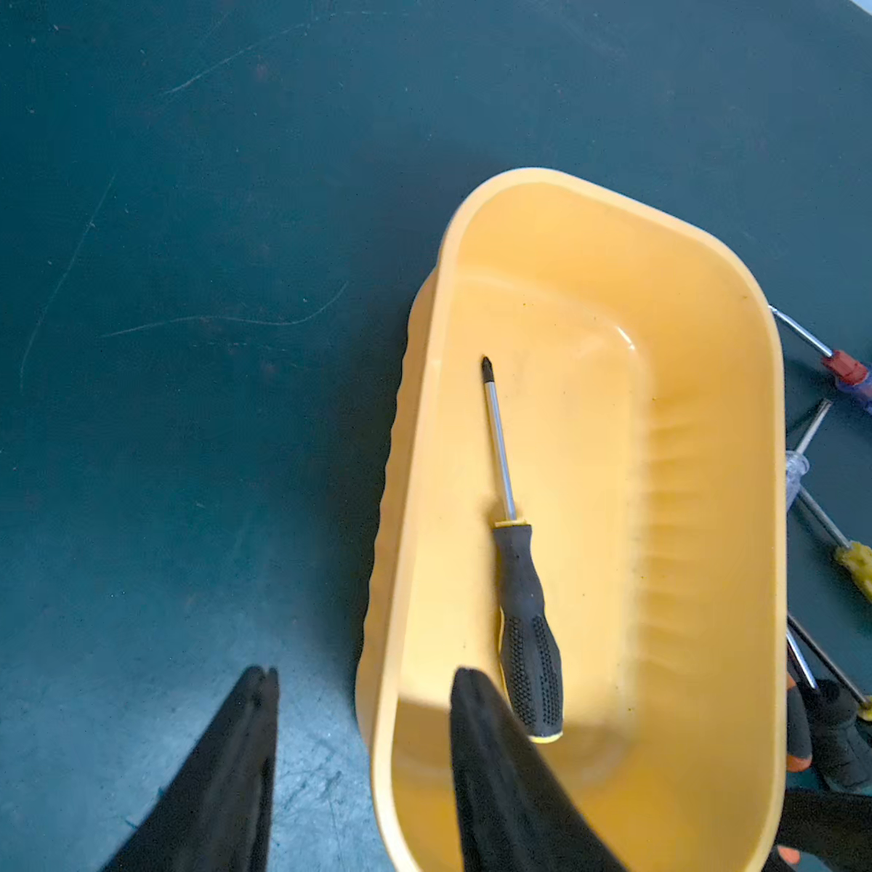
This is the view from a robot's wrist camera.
<question>Is the pixel column number of the yellow storage box at x=613, y=310 higher than that of the image's centre column? Return JSON.</question>
<answer>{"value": "yes"}</answer>
<question>Which direction, right or left, would a camera pan that heads toward the yellow storage box at x=613, y=310? Return JSON.</question>
<answer>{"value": "right"}</answer>
